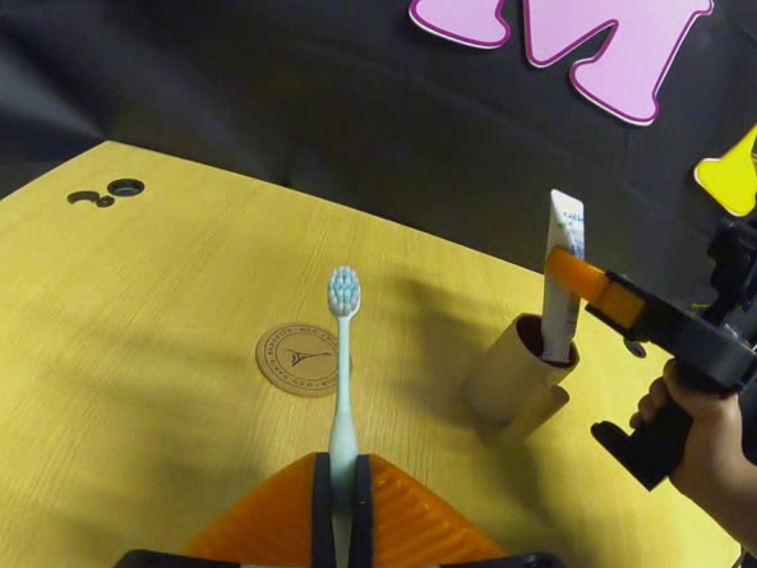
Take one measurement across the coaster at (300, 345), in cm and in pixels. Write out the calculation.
True size ≈ 7.2 cm
Edge pixels: (257, 359), (335, 359)
Size in pixels = 335 − 257 = 78 px
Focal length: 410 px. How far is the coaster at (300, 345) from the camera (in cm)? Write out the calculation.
Depth = focal length × true size / size in pixels = 410 × 7.2 / 78 = 37.8 cm
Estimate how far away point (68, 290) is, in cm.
32.9
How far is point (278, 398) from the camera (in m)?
0.319
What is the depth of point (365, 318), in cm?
43.6
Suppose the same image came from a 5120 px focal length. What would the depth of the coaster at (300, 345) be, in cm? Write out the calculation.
Depth = focal length × true size / size in pixels = 5120 × 7.2 / 78 = 472.6 cm
